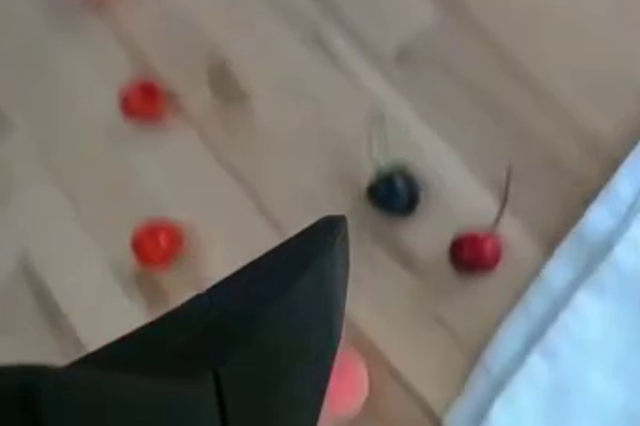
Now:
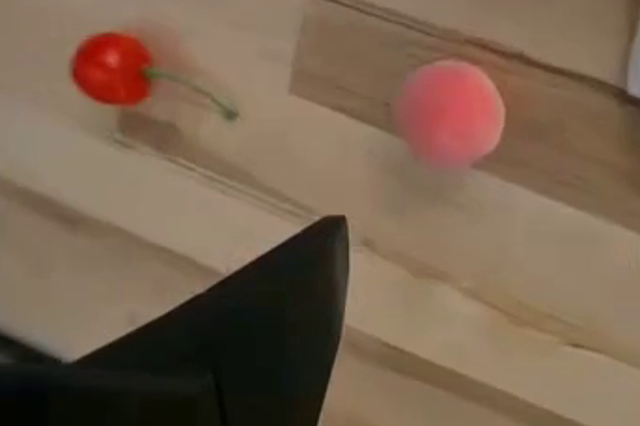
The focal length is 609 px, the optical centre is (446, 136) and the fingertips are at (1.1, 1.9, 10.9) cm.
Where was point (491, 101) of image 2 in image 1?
[361, 385]
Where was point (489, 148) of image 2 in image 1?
[345, 416]
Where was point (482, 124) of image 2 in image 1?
[348, 397]
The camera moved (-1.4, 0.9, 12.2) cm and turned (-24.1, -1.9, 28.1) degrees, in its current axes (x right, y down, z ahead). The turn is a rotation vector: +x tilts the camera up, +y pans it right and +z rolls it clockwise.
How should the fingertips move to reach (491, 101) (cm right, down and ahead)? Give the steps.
Same point in image 1: (361, 385)
Lens distortion: small
Corrected for the turn = (361, 385) rotated by (24.1, 1.9, -28.1) degrees = (445, 130)
Shift in x = 445 - 491 = -46 px
Pixels from centre = 445 - 446 = -1 px
Depth = (focal length * move right - pixels from centre * move ahead) / shift = (609 * (-1.4) - (-1) * 12.2) / (-46) = (-852.6 - (-12.2)) / (-46) = -840.4 / (-46) = 18.3 cm
Right of the camera = (x - centre x) * depth / focal length = (491 - 446) * 18.3 / 609 = 1.4 cm
Down from the camera = (y - centre y) * depth / focal length = (101 - 136) * 18.3 / 609 = -1.1 cm
From the fingertips = (right, down, depth) - fingertips = (1.4, -1.1, 18.3) - (1.1, 1.9, 10.9) = (0.3, -3.0, 7.4) cm
Would closing now pinch that exact spot? no
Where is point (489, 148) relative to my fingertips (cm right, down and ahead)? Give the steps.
Same point in image 1: (345, 416)
Lens distortion: small
Corrected for the turn = (345, 416) rotated by (24.1, 1.9, -28.1) degrees = (445, 159)
Shift in x = 445 - 489 = -44 px
Pixels from centre = 445 - 446 = -1 px
Depth = (focal length * move right - pixels from centre * move ahead) / shift = (609 * (-1.4) - (-1) * 12.2) / (-44) = (-852.6 - (-12.2)) / (-44) = -840.4 / (-44) = 19.1 cm
Right of the camera = (x - centre x) * depth / focal length = (489 - 446) * 19.1 / 609 = 1.3 cm
Down from the camera = (y - centre y) * depth / focal length = (148 - 136) * 19.1 / 609 = 0.4 cm
From the fingertips = (right, down, depth) - fingertips = (1.3, 0.4, 19.1) - (1.1, 1.9, 10.9) = (0.2, -1.5, 8.2) cm
Would closing now pinch that exact spot? no
